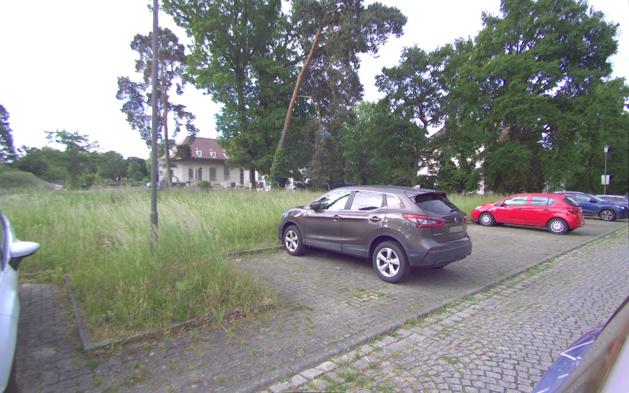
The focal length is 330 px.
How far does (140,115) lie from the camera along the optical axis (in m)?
43.7

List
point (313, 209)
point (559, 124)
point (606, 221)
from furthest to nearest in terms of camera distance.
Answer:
point (559, 124) → point (606, 221) → point (313, 209)

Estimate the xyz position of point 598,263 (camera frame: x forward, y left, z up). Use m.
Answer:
(6.85, -6.06, -1.43)

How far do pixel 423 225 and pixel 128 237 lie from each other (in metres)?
4.23

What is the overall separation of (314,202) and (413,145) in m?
32.0

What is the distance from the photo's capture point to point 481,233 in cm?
1109

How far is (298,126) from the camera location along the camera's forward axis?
3099 cm

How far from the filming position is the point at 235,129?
3197 centimetres

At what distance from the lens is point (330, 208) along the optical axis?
21.7 ft

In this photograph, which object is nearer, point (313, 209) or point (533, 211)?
point (313, 209)

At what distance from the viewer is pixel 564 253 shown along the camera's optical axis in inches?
322

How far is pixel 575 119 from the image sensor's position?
3426 centimetres

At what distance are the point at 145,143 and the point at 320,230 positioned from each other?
43380 mm

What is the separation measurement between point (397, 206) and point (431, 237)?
76 cm

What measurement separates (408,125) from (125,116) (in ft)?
116

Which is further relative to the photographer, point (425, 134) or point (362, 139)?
point (362, 139)

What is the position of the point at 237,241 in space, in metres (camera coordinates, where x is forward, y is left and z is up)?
(7.64, 1.72, -1.11)

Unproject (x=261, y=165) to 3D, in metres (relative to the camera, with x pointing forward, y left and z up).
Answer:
(32.08, 4.80, 2.62)

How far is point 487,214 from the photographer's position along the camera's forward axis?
46.1 feet

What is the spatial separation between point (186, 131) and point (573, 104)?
49.3 meters

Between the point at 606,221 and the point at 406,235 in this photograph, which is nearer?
the point at 406,235

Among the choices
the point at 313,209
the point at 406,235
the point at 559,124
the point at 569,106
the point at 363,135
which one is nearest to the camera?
the point at 406,235

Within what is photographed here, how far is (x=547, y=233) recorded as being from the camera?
1186cm
